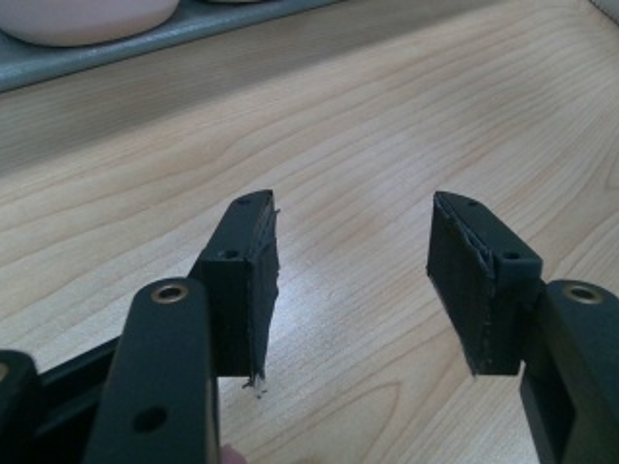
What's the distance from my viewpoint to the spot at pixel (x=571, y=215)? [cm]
It's about 21.7 centimeters away.
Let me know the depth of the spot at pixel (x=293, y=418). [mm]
Around 141 millimeters.
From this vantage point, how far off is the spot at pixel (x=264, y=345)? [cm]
The spot at pixel (x=264, y=345) sits about 9.4 centimeters away.
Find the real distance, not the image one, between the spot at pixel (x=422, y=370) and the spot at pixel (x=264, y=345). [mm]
Best guess: 87 millimeters.
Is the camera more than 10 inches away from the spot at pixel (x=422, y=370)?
No.
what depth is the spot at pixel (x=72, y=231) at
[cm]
It's about 16.1 centimeters away.
